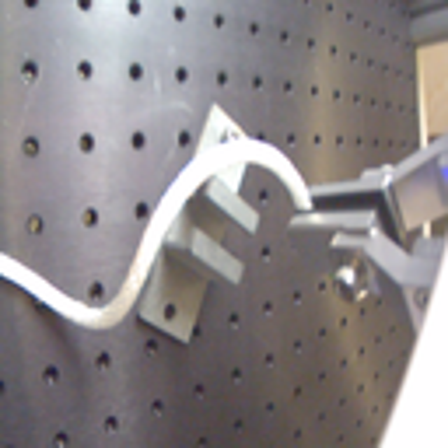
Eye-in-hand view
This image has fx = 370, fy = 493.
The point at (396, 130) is 0 in above the table.
